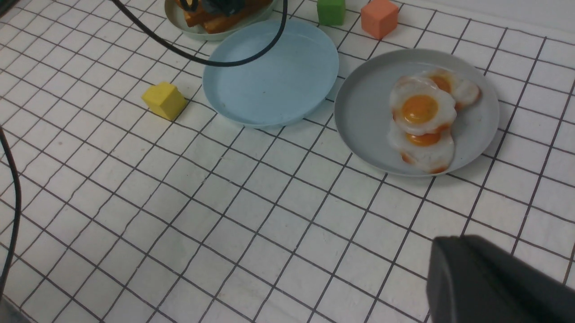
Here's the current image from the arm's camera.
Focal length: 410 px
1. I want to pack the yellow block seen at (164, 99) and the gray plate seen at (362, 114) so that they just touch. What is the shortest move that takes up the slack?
20.9 centimetres
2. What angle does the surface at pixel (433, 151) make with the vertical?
85°
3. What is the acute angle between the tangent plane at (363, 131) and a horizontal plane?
1°
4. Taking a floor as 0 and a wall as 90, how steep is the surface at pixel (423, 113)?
8°
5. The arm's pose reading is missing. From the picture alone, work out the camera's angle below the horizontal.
58°
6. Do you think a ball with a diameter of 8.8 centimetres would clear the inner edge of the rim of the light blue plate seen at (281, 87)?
yes
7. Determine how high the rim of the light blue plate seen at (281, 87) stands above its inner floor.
1.6 centimetres
